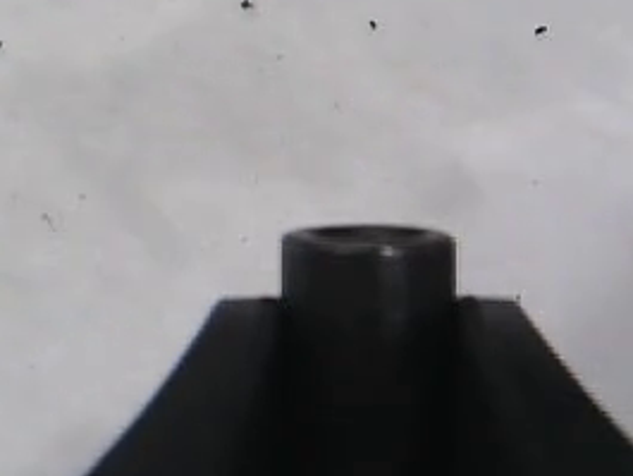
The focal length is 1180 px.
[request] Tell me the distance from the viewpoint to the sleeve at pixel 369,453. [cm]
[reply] 11
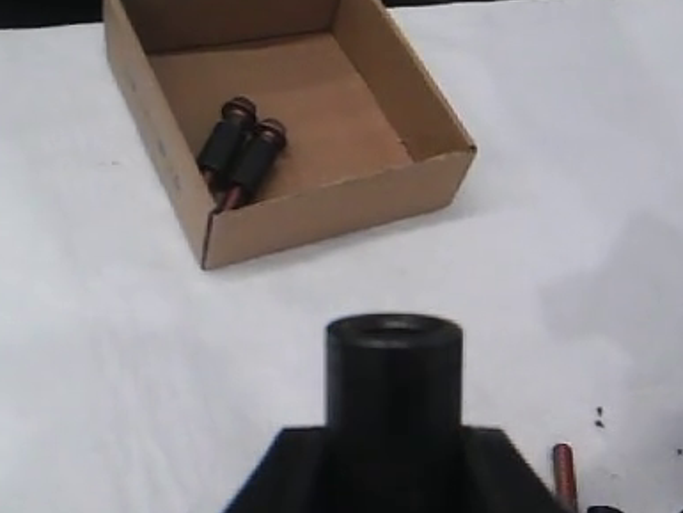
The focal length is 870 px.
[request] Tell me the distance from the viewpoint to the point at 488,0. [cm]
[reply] 62
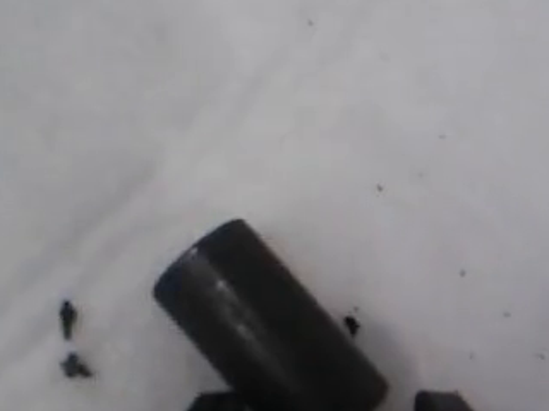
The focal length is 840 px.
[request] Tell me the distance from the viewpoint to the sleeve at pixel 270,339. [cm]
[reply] 12
